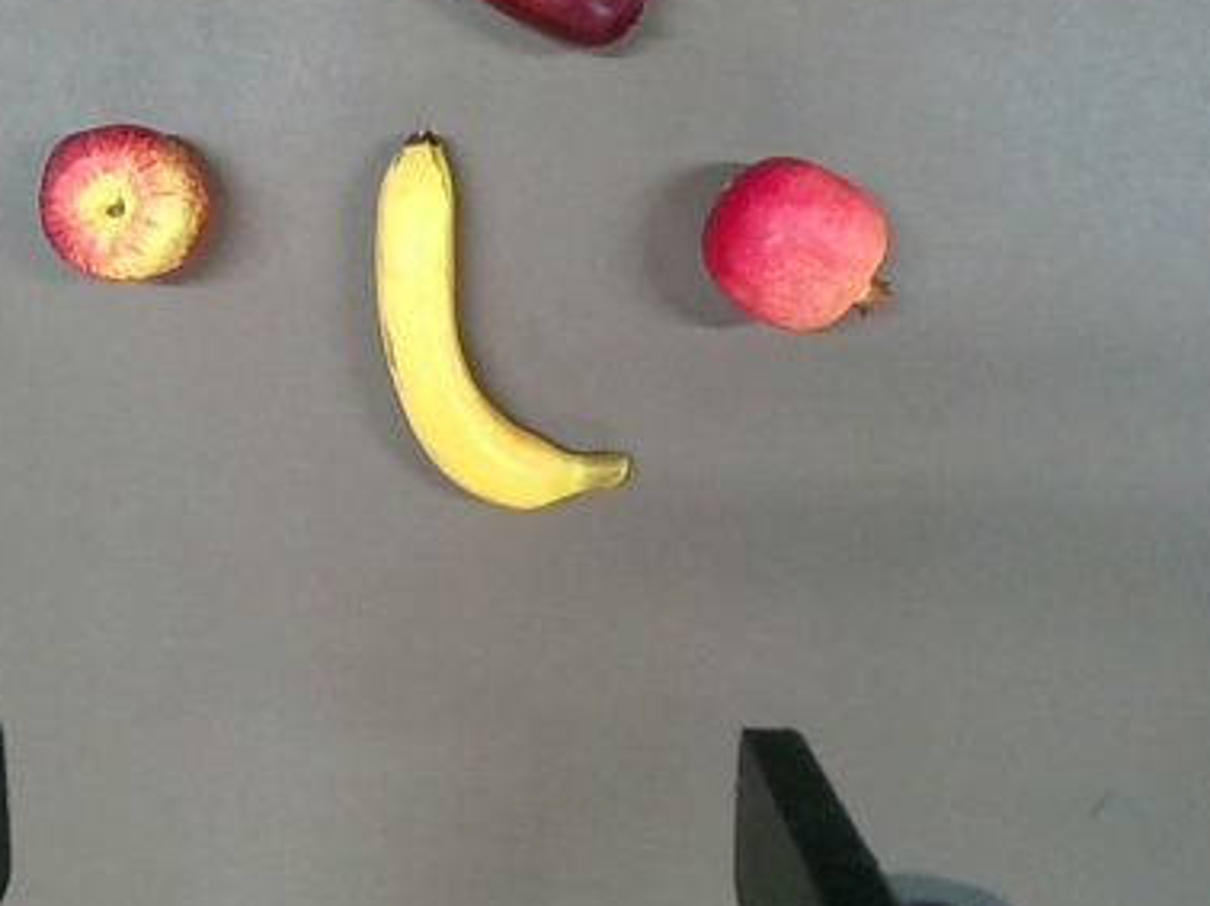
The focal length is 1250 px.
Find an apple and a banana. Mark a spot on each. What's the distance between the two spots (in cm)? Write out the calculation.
Apple: pixel (123, 184), depth ≈ 54.0 cm
Banana: pixel (491, 456), depth ≈ 58.1 cm
Gap in the image plane ≈ 20.3 cm
Depth gap = 58.1 - 54.0 = 4.1 cm
Distance = √(gap in the image plane² + depth gap²) = √(20.3² + 4.1²) = 20.7 cm
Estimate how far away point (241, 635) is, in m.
0.63
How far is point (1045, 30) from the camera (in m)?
0.58
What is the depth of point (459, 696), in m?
0.63
